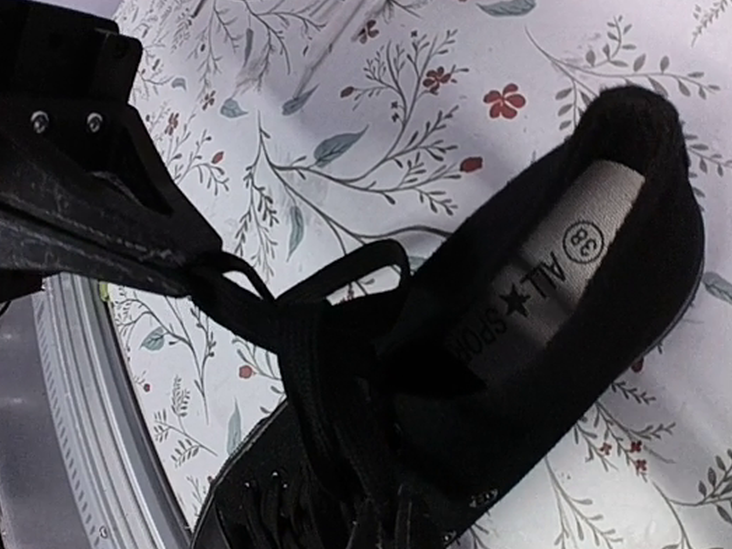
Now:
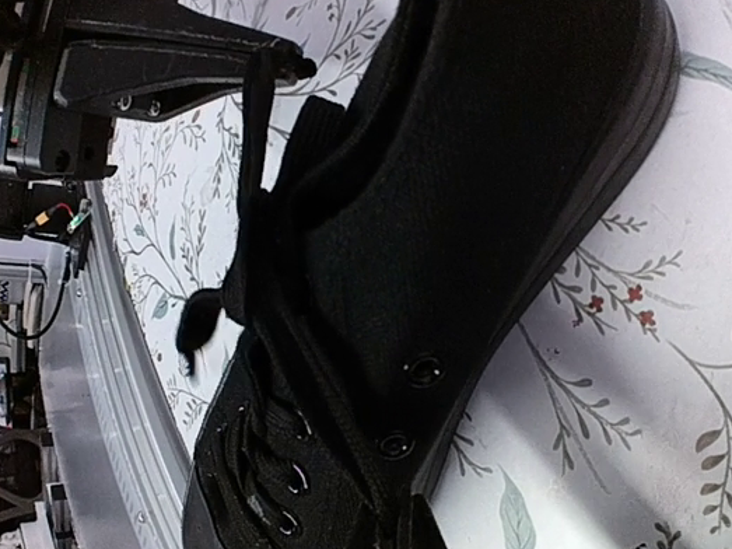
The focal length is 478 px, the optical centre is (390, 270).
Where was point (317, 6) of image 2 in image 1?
[379, 97]
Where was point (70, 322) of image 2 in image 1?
[26, 311]
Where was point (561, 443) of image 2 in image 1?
[561, 541]
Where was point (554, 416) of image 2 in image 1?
[559, 522]
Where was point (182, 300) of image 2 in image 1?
[184, 342]
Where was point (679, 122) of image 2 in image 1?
[694, 328]
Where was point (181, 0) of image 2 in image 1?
[206, 17]
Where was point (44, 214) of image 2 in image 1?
hidden
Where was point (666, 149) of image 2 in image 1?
[682, 347]
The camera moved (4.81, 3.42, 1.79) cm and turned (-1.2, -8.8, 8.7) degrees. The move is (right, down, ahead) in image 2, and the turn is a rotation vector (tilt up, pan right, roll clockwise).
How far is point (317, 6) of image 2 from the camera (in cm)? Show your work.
Match in image 1: (379, 97)
Lens distortion: too large to triangulate
Depth by eye ~ 19.2 cm
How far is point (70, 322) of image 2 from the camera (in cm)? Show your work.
Match in image 1: (26, 311)
Lens distortion: too large to triangulate
Depth by eye ~ 51.1 cm
